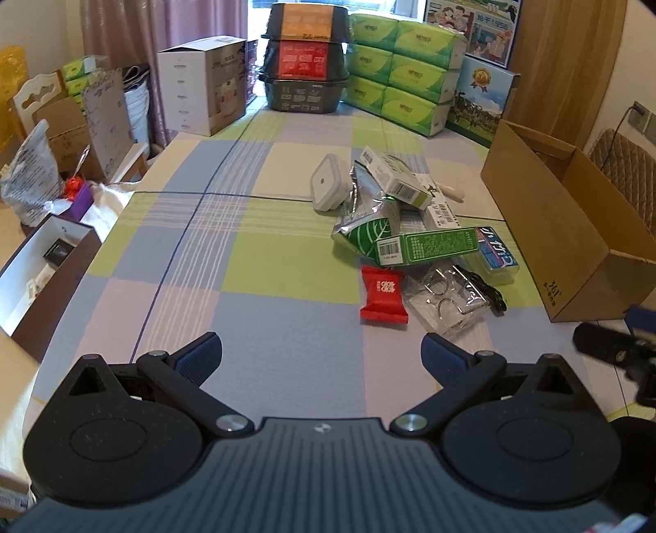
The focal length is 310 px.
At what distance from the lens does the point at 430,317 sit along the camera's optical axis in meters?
0.30

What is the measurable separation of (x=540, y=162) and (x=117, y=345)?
22.08 inches

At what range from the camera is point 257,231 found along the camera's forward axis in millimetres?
377

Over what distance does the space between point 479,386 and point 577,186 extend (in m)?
0.63

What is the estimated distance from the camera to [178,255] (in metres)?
0.34

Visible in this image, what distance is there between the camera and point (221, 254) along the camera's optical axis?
0.35m

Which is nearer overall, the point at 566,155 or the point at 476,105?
the point at 566,155

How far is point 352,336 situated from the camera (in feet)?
0.94

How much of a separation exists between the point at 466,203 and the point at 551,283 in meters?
0.20

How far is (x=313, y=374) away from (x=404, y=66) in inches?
24.37

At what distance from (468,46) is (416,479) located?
0.79 meters

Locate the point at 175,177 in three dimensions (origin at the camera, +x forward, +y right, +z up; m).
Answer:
(0.444, -0.239, 0.135)

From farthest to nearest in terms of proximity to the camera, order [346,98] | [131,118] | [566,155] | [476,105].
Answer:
[131,118] → [346,98] → [476,105] → [566,155]

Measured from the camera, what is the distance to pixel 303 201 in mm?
423

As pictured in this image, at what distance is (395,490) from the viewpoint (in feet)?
0.14

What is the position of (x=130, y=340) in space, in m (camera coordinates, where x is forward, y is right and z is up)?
(0.255, -0.191, -0.079)

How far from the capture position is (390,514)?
0.118 ft

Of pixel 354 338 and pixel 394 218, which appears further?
pixel 394 218

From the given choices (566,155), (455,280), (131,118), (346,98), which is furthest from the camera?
(131,118)

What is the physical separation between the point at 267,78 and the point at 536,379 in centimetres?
68.6

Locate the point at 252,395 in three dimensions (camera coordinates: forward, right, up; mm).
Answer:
(239, -59, -115)

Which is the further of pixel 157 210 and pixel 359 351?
pixel 157 210

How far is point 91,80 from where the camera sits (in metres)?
0.83
